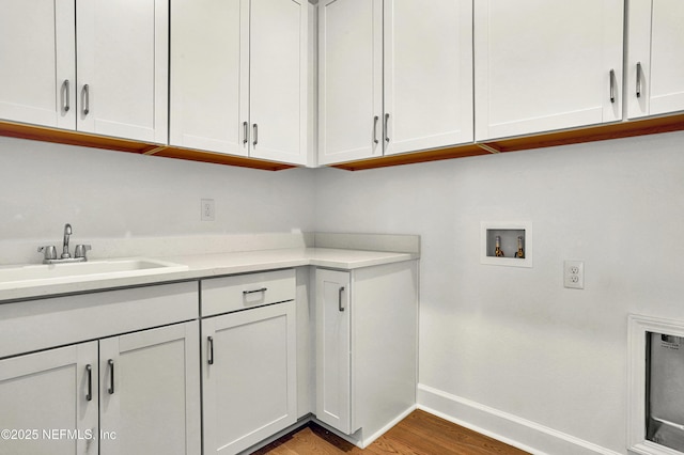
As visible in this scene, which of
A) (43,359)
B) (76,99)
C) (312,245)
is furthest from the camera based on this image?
(312,245)

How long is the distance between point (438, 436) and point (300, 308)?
96 cm

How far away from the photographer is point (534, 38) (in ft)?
4.55

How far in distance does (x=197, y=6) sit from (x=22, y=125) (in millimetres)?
874

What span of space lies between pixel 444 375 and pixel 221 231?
5.01 feet

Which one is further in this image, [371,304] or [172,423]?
[371,304]

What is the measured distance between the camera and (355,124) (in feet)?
6.45

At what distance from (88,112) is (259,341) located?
1.15 m

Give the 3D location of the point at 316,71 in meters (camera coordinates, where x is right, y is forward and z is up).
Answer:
(-0.15, 2.16, 0.95)

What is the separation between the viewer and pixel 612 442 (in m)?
1.50

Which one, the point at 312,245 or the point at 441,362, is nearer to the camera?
the point at 441,362

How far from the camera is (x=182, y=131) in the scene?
1.61m

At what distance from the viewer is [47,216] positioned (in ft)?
5.06

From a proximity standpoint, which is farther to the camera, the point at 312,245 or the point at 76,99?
the point at 312,245

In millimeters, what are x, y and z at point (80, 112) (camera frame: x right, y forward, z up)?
(-983, 1342, 432)

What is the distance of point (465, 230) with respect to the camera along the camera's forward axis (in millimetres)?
1905

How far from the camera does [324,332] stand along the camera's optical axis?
180 centimetres

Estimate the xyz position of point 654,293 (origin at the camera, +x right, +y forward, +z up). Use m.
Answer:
(1.23, 1.40, -0.26)

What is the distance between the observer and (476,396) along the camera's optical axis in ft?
6.20

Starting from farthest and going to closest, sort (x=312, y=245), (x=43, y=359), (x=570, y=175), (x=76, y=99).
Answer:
(x=312, y=245)
(x=570, y=175)
(x=76, y=99)
(x=43, y=359)

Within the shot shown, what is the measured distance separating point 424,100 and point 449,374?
147 cm

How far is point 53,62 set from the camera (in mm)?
1281

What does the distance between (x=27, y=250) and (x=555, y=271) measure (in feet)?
7.54
